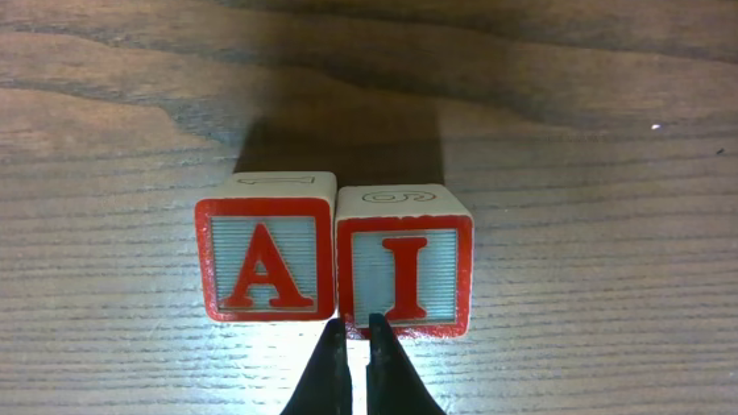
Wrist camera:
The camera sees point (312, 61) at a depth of 0.110 metres.
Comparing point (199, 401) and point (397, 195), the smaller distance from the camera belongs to point (397, 195).
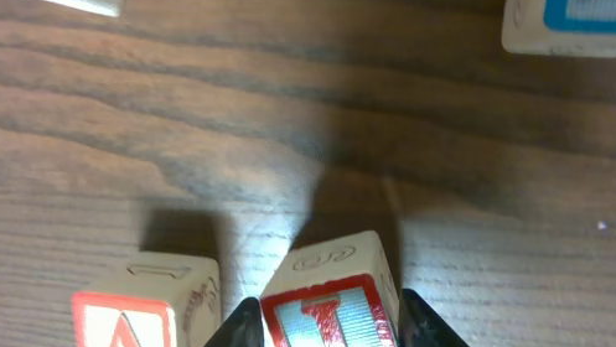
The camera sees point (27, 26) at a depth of 0.131 metres.
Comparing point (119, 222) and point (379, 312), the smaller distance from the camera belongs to point (379, 312).
